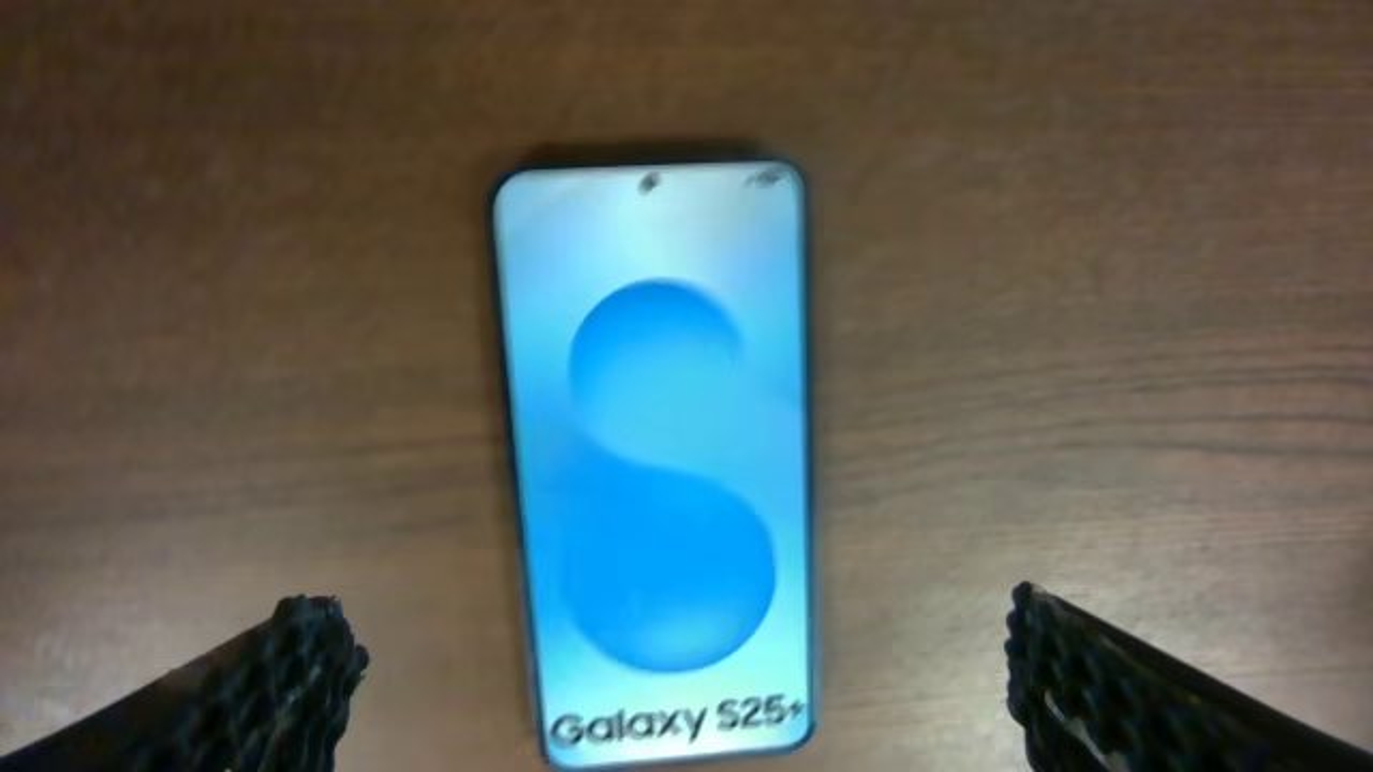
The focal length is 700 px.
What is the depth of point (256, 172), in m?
0.161
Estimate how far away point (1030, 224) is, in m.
0.182
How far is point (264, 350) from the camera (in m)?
0.168
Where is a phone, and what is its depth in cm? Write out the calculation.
Position in the image: (651, 249)
Opposite edges: (516, 468), (809, 456)
Apparent size = sqrt((809 - 516)^2 + (468 - 456)^2) = 293 px
True size ≈ 7.3 cm
Depth = focal length * true size / apparent size = 700 * 7.3 / 293 = 17.4 cm
